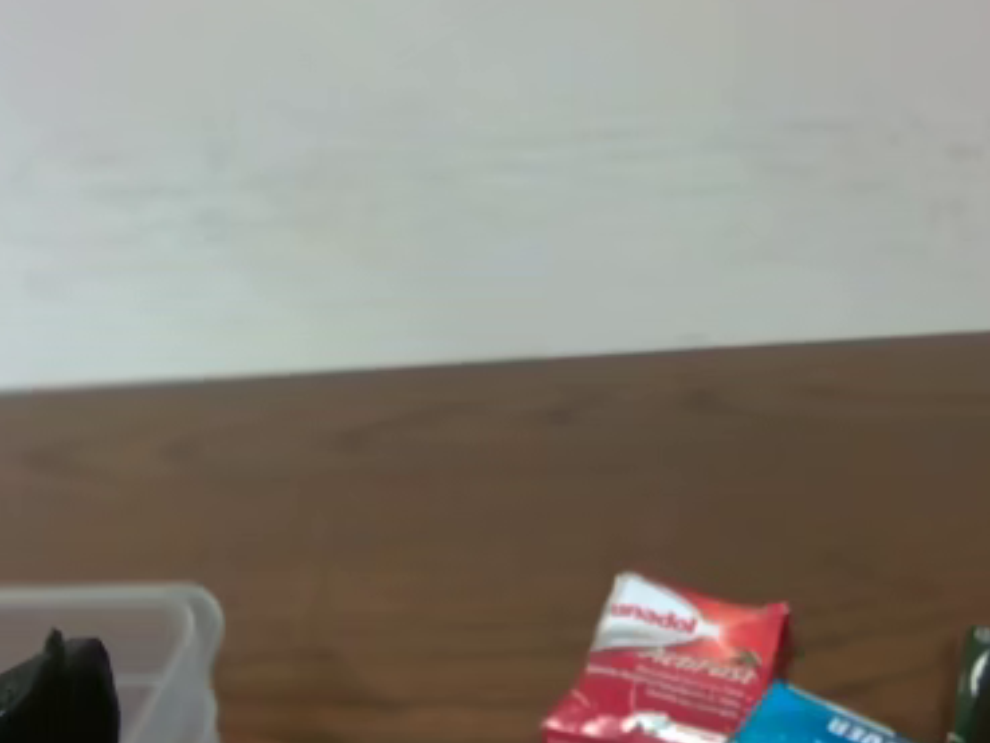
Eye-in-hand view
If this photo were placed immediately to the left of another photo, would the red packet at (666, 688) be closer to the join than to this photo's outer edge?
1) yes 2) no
1
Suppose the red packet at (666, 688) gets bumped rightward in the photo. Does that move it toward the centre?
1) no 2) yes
1
